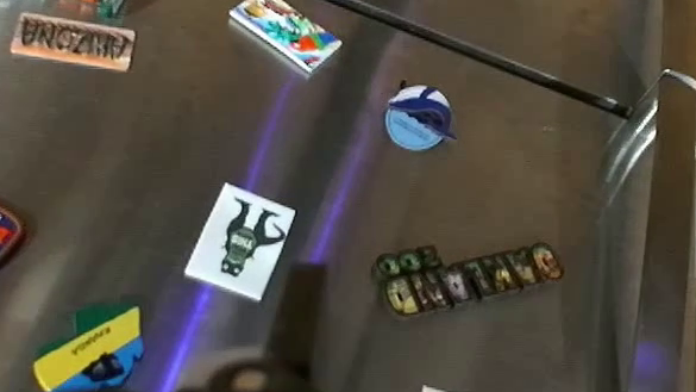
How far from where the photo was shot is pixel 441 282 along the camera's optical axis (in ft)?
2.04

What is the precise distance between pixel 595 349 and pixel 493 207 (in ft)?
0.43

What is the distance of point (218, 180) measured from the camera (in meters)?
0.62

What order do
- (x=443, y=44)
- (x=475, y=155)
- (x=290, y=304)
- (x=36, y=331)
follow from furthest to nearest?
(x=443, y=44), (x=475, y=155), (x=36, y=331), (x=290, y=304)

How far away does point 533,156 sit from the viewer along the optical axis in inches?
27.92

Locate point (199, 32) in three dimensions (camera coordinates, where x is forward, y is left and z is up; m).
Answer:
(0.698, 0.117, 0.129)

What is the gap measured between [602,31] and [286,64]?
0.32 metres

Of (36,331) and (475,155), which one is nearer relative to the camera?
(36,331)

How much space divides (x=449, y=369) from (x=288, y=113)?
0.23 m

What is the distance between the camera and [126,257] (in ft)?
1.89

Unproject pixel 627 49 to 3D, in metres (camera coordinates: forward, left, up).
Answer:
(0.805, -0.262, 0.137)

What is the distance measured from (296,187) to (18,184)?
0.610 feet

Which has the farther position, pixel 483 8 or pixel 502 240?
pixel 483 8

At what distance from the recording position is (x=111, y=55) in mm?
664

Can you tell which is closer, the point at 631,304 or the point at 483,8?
the point at 631,304

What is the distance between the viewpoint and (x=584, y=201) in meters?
0.70

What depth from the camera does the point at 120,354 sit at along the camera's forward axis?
541 mm

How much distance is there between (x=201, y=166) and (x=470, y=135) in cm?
21.9

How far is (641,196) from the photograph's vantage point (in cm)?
69.6

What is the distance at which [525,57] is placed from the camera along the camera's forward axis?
2.522ft

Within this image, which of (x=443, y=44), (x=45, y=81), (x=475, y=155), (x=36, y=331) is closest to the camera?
(x=36, y=331)

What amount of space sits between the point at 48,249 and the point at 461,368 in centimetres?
28.0

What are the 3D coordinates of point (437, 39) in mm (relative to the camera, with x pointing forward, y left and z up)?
(758, -78, 136)
